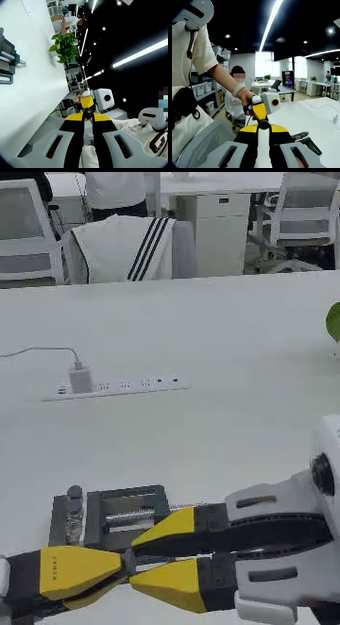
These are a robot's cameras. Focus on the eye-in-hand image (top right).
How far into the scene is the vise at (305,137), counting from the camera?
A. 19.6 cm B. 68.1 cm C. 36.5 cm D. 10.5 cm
A. 19.6 cm
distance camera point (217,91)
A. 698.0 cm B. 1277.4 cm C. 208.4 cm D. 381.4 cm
C. 208.4 cm
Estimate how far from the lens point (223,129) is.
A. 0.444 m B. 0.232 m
B. 0.232 m
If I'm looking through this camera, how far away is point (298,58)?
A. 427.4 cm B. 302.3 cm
A. 427.4 cm
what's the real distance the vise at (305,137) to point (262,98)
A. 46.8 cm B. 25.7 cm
B. 25.7 cm
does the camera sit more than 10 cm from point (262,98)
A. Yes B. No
A. Yes
